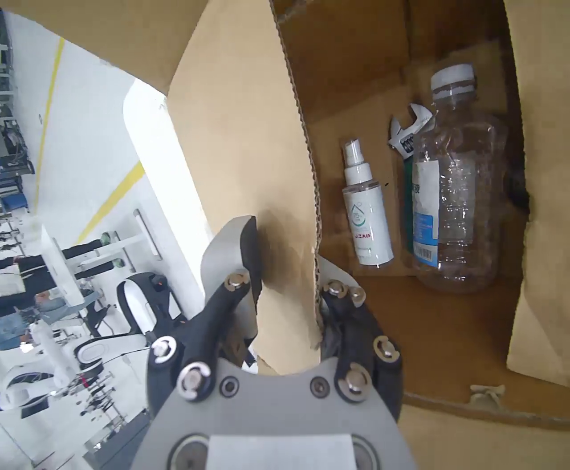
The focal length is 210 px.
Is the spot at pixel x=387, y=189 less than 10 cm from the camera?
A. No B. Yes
A
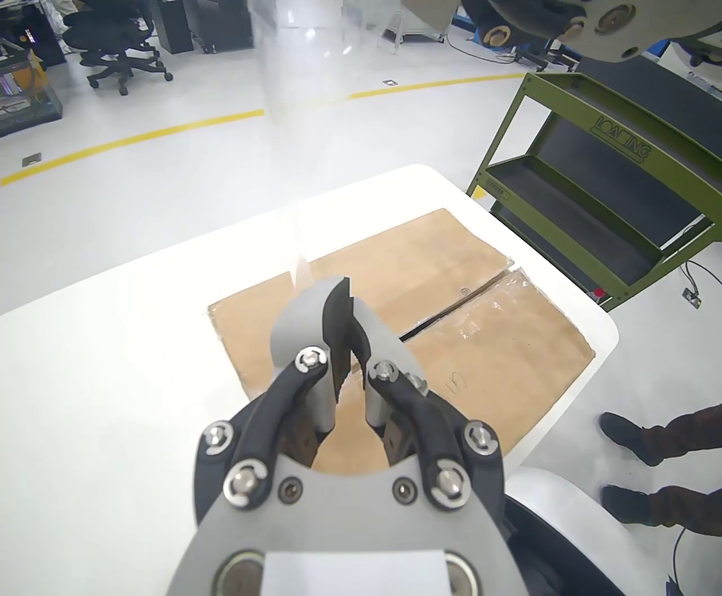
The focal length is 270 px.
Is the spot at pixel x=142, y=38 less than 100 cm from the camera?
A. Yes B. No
B
